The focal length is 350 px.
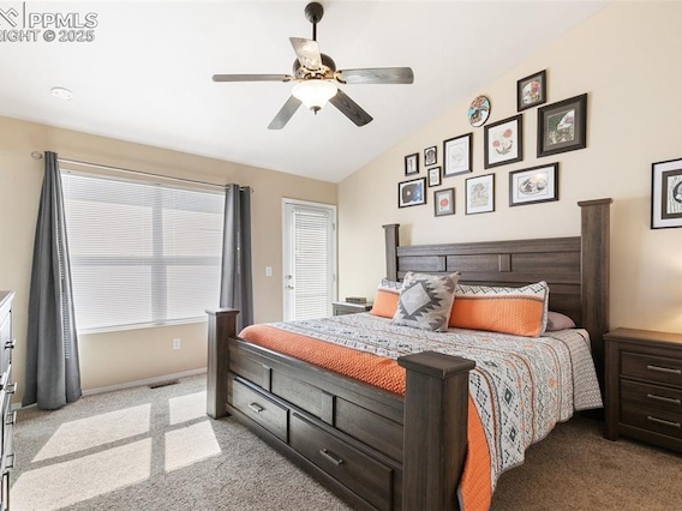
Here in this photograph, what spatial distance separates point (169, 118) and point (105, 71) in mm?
688

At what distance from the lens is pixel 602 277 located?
8.93 ft

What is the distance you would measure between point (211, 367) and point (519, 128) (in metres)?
3.43

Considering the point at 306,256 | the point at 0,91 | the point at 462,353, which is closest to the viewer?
the point at 462,353

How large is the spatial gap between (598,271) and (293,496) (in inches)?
105

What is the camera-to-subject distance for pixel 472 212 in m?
3.65

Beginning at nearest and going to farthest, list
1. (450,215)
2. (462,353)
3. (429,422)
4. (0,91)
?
(429,422)
(462,353)
(0,91)
(450,215)

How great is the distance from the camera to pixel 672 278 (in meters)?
2.53

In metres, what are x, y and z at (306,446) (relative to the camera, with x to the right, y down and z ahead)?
(-0.20, 1.10, 2.00)

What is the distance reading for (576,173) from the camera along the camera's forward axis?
2978 millimetres

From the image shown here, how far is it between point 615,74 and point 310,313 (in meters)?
4.02

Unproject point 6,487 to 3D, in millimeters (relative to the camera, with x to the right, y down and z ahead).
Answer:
(-1478, 1026, 1500)

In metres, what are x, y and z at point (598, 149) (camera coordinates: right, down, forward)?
(2.06, -0.85, 2.86)

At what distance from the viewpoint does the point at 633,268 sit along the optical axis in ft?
8.91

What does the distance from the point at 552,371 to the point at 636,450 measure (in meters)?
0.86

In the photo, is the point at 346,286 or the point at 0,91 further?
the point at 346,286

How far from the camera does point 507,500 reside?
5.98 ft

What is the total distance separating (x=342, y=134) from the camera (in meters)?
4.02

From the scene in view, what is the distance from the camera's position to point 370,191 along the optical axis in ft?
15.6

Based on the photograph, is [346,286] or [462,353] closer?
[462,353]

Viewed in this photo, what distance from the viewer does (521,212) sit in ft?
10.9

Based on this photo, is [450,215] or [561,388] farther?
[450,215]

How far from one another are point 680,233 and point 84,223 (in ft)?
15.9
